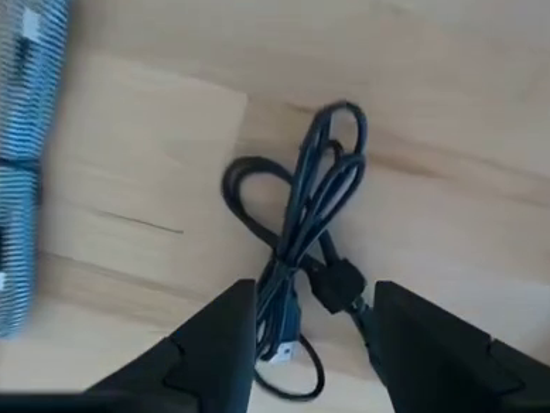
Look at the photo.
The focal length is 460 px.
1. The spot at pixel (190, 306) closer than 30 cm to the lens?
yes
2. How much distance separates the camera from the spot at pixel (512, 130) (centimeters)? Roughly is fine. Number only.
19
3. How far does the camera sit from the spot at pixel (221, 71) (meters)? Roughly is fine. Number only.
0.19
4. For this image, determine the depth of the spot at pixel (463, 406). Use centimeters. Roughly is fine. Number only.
7
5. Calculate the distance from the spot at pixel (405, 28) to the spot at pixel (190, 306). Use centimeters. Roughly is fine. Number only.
16
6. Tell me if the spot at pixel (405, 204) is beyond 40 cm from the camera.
no
